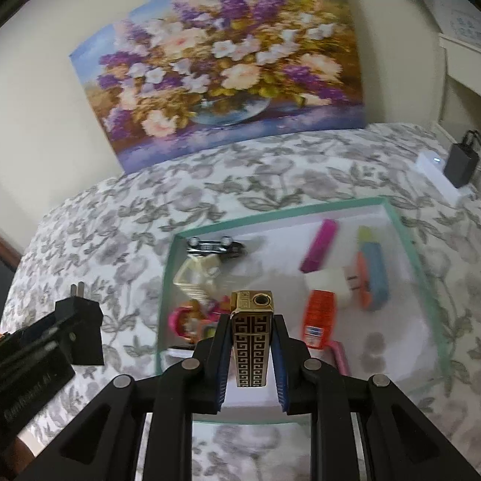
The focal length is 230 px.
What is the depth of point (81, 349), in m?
0.115
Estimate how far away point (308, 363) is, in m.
0.075
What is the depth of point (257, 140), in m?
0.437
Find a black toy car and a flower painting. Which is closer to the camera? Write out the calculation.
Black toy car: at (226, 248), depth ≈ 26.5 cm
Flower painting: at (175, 79), depth ≈ 33.6 cm
Depths: 26.5 < 33.6
Answer: black toy car
